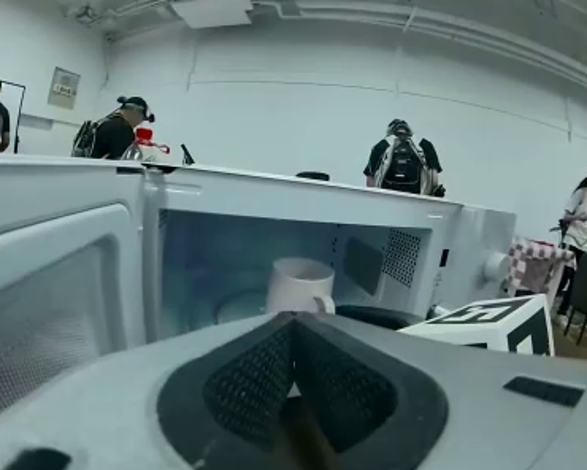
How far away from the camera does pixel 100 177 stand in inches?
3.69

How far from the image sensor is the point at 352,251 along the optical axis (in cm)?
40.7

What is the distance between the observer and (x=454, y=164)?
2.162 m

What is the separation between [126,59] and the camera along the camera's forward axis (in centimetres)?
255.7

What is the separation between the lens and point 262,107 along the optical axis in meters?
2.411

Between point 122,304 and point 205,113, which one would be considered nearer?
point 122,304

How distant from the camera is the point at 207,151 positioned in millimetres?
2619

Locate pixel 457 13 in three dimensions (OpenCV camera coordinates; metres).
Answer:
(1.798, -2.282, 1.592)

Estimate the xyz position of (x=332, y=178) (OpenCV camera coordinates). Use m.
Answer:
(0.411, -0.587, 2.444)

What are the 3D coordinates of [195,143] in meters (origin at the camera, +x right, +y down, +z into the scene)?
(-1.186, -1.077, 2.621)

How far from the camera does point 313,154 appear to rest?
2.427 m

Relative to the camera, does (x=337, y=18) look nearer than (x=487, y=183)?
Yes

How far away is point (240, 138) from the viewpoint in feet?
8.289

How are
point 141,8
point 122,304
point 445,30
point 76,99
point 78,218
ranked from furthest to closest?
point 76,99 → point 141,8 → point 445,30 → point 122,304 → point 78,218

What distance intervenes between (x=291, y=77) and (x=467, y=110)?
1.976 meters

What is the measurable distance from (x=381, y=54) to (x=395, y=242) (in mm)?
2729

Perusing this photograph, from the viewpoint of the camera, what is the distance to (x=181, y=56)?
2.429 m

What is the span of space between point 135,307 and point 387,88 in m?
2.763

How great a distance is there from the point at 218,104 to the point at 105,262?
2.942 metres

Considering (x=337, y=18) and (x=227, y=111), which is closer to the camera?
(x=337, y=18)

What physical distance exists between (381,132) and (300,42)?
140.0 centimetres

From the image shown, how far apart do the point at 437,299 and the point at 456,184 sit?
253.3 cm

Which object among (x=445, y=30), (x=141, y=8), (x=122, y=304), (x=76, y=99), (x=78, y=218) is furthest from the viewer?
(x=76, y=99)
